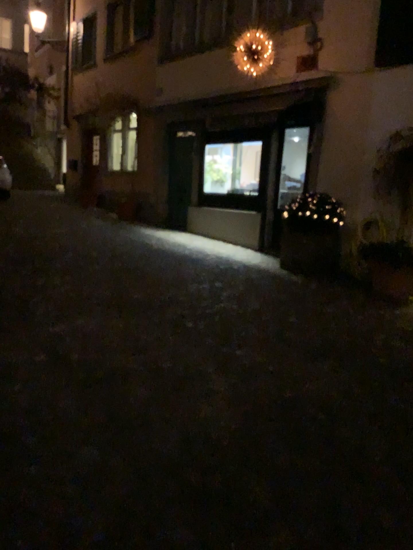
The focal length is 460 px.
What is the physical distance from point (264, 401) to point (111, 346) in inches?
50.3

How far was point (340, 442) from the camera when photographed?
2.43m

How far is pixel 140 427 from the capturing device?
2471mm

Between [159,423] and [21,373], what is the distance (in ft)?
3.30

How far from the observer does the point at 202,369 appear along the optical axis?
127 inches

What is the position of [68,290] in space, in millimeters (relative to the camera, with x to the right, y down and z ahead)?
(-1411, 218, 4773)

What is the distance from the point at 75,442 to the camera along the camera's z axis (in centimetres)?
227

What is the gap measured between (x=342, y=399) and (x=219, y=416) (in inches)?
32.7

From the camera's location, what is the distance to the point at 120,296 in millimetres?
4707

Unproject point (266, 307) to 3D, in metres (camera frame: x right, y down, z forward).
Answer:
(0.64, 0.40, 4.81)

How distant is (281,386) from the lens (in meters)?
3.05

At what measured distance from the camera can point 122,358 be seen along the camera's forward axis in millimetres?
3285

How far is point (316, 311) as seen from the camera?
15.7ft

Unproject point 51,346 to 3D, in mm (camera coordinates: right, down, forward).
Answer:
(-1139, 569, 3420)

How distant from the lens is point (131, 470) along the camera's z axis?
6.95 feet
